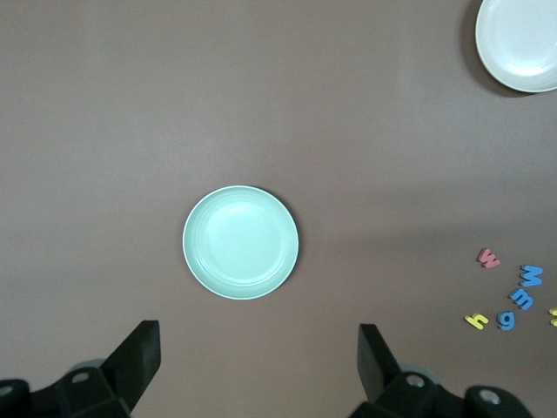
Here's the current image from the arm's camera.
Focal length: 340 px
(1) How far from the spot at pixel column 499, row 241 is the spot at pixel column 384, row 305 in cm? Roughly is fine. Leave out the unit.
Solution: 23
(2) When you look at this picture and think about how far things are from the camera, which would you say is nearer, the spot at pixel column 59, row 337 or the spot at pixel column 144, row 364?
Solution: spot at pixel column 144, row 364
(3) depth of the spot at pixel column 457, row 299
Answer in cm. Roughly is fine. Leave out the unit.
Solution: 61
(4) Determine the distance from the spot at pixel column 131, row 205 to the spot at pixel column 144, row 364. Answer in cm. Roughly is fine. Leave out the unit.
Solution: 52
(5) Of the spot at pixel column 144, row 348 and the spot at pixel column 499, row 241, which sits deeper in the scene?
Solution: spot at pixel column 499, row 241
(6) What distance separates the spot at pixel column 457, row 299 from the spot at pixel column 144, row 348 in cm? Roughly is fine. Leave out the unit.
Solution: 62
